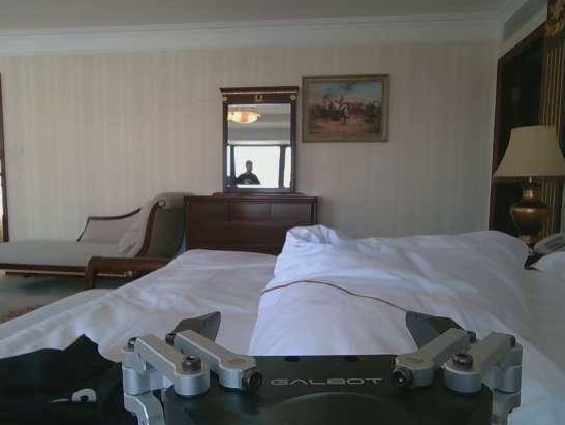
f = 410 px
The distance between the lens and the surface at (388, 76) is 12.1 feet.
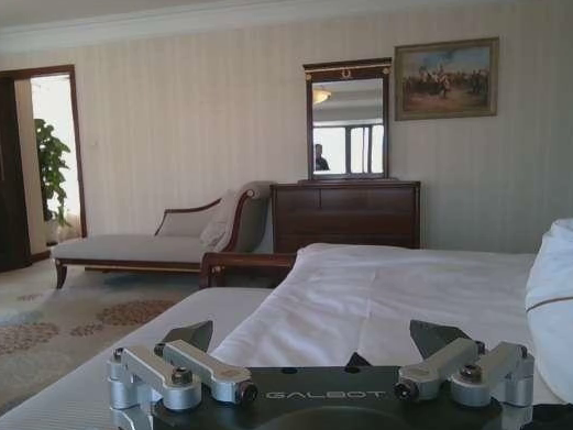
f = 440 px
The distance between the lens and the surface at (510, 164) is 11.4 feet.
